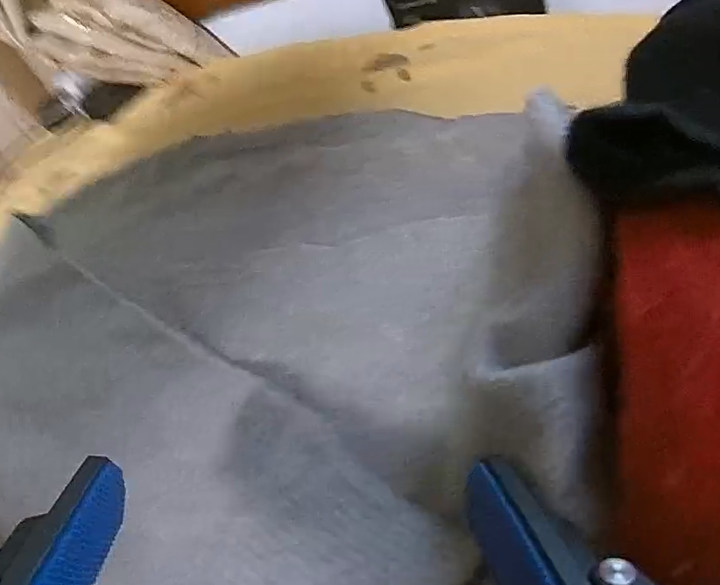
<question>Estimate, in the real 3D scene, the distance from the spot at 87,55 to the spot at 412,138. Round it.</question>
<answer>My estimate is 16 in.</answer>
<question>How far apart, point to point, are the spot at 165,440 and the spot at 566,5? Round it.</question>
<answer>Roughly 14 in in a straight line.</answer>
<question>What's the distance to the spot at 117,165 from the camera position? Round it.</question>
<answer>Its depth is about 16 in.</answer>
<question>Could you work out the distance between the spot at 296,563 and the spot at 117,165? Round it.</question>
<answer>Best guess: 15 in.</answer>
<question>From where this photo was taken, how far away is the spot at 296,563? Round it.</question>
<answer>I'd estimate 5 in.</answer>
